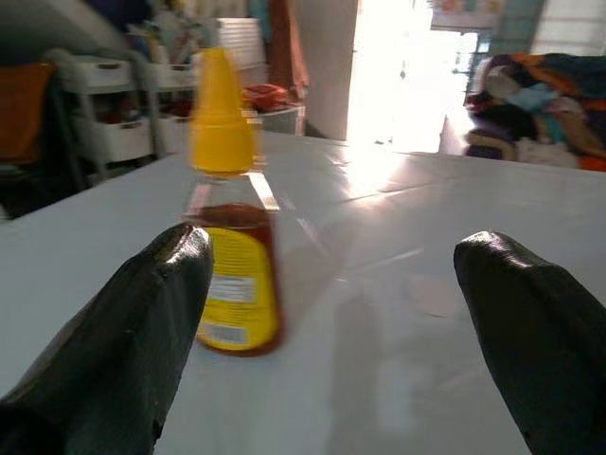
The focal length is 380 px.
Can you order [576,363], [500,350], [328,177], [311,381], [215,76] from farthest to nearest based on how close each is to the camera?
1. [328,177]
2. [311,381]
3. [215,76]
4. [500,350]
5. [576,363]

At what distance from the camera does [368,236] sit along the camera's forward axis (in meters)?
0.375

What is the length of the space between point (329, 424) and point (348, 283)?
123 millimetres

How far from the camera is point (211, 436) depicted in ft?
0.611

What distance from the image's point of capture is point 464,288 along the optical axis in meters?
0.101

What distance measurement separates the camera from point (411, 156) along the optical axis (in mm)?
615

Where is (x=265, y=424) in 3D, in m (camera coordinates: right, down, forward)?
(-0.019, 0.102, 0.194)

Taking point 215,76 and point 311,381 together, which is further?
point 311,381

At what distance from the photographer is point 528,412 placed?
0.074 metres

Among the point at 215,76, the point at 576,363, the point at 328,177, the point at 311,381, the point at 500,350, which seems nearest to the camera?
the point at 576,363

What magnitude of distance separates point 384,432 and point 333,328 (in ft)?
0.250

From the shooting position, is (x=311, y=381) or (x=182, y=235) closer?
(x=182, y=235)

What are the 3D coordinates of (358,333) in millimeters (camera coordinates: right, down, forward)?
(37, 73, 255)

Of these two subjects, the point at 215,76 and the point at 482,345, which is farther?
the point at 215,76

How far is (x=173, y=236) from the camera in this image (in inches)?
3.50

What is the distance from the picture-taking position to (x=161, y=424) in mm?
72

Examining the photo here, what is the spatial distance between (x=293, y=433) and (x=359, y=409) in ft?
0.126

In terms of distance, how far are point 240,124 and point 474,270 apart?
0.125m

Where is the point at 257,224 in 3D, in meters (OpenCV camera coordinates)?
(-0.022, 0.000, 0.190)

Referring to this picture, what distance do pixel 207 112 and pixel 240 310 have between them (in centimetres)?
10.2

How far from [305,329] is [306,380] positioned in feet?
0.136

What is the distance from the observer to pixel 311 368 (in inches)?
8.95

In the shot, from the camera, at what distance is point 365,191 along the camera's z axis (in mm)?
475
